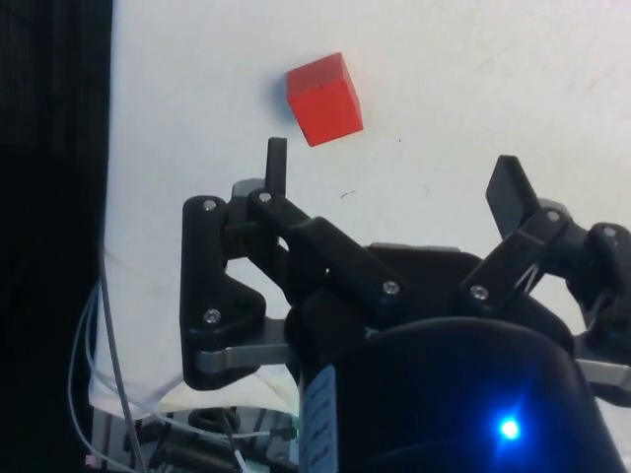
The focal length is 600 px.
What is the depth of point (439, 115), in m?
0.541
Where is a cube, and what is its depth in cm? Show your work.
Position in the image: (324, 100)
Opposite edges: (308, 63), (338, 138)
Size in the image = sqrt((338 - 308)^2 + (138 - 63)^2) = 81 px
Physical size ≈ 7.0 cm
Depth = focal length * physical size / size in the image = 600 * 7.0 / 81 = 51.9 cm
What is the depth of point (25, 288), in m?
1.145
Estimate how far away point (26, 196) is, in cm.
125.9
